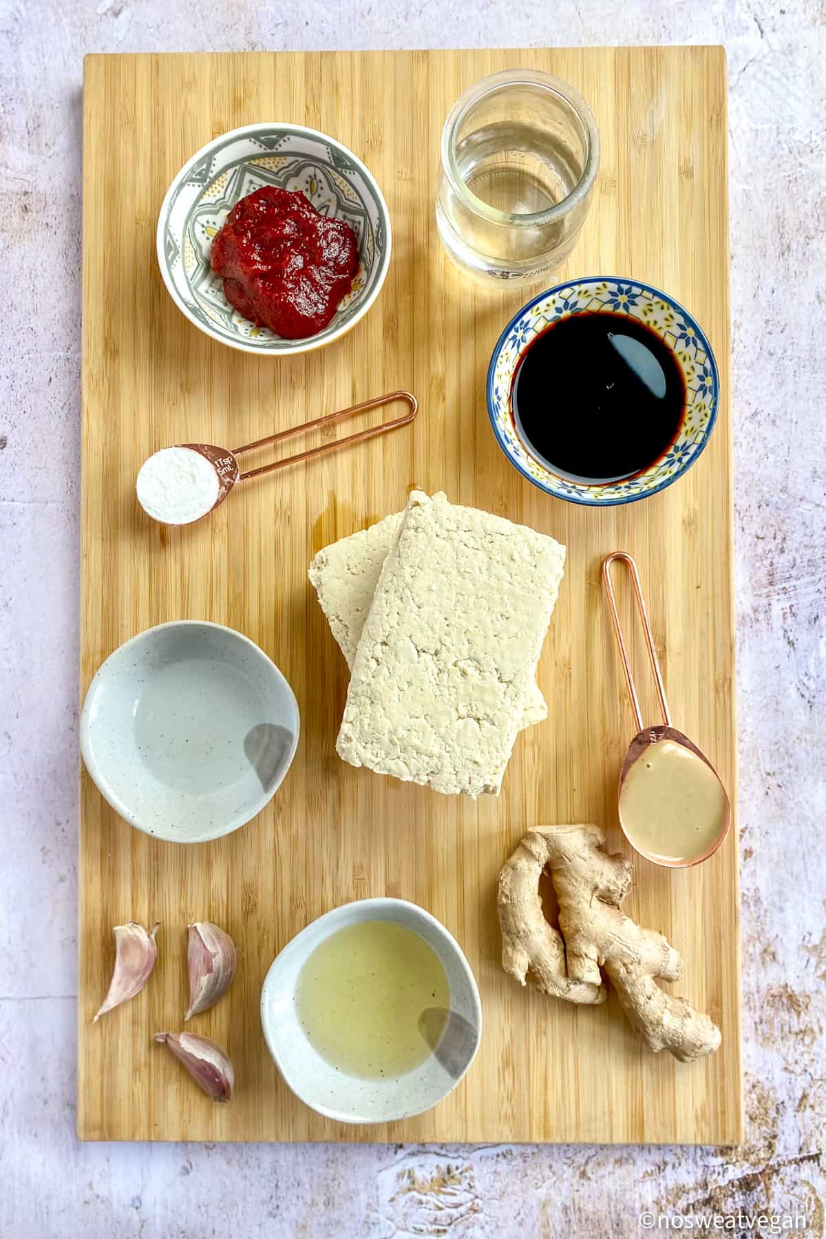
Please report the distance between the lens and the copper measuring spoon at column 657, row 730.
0.510 meters
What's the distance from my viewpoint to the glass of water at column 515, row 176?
0.508 meters
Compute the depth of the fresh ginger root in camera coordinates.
0.500 meters
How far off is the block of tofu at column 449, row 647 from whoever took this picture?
0.478 meters
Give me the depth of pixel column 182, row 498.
0.505 meters
